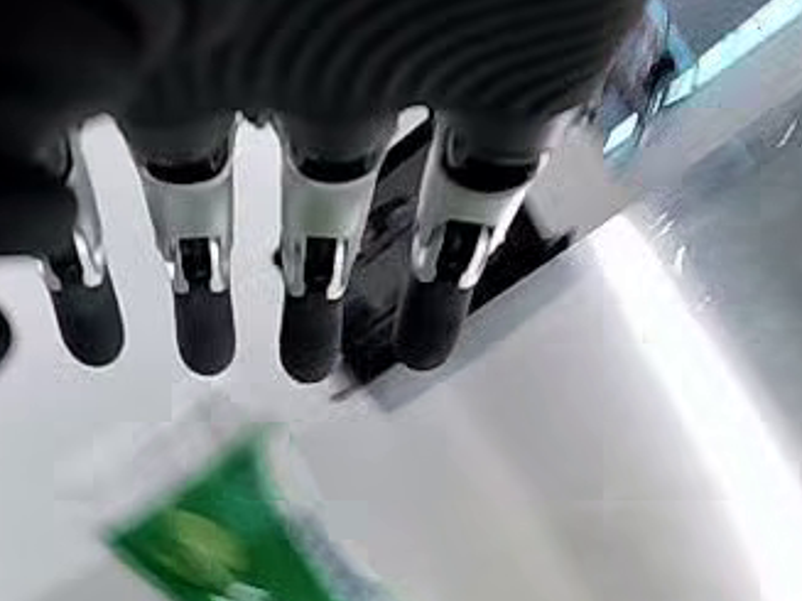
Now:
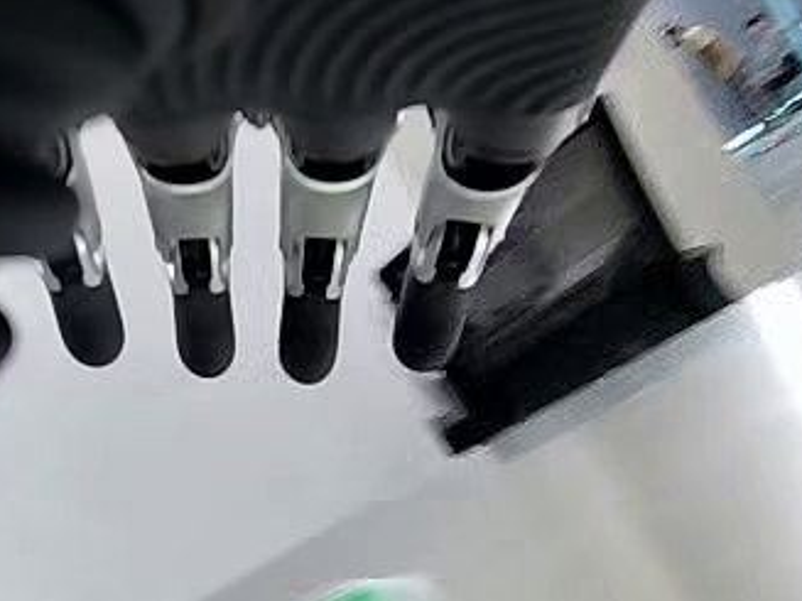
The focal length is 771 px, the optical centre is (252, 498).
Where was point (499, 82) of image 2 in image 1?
on the gripper
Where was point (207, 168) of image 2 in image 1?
on the gripper
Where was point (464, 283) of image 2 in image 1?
on the gripper
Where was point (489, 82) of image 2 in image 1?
on the gripper
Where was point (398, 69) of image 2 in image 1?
on the gripper
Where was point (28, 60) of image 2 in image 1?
on the gripper
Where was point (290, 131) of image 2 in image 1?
on the gripper
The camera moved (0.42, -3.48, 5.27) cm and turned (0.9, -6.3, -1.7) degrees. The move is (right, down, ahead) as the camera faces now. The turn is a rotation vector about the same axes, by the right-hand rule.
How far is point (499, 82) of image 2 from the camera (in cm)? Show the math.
In image 1: it moves with the camera, so can't triangulate
Estimated depth ≈ 8.1 cm
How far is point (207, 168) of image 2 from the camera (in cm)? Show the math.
In image 1: it moves with the camera, so can't triangulate
Estimated depth ≈ 14.7 cm
